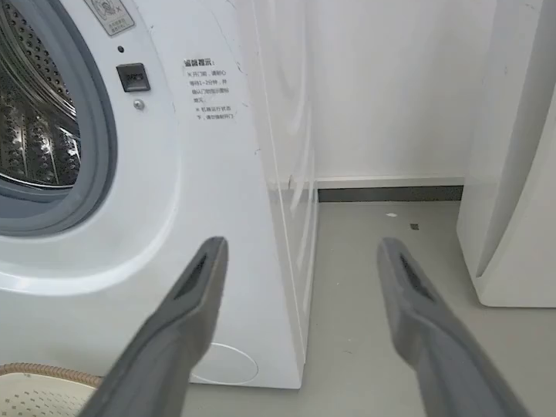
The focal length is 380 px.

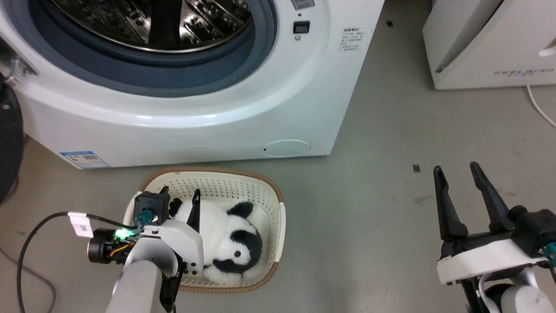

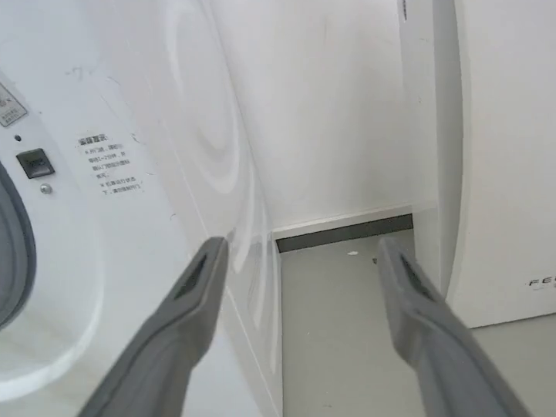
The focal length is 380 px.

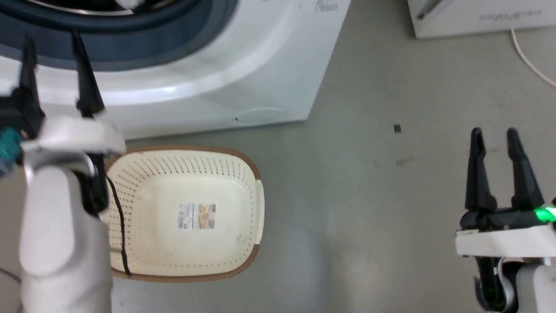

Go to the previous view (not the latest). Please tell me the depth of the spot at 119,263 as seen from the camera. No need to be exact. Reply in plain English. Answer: Somewhere near 333 mm.
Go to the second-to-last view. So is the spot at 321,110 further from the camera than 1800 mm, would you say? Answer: no
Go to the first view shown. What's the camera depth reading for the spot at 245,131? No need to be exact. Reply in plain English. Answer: 310 mm or so.
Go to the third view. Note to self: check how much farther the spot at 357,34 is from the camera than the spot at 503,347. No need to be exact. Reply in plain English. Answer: Looks like 134 mm.
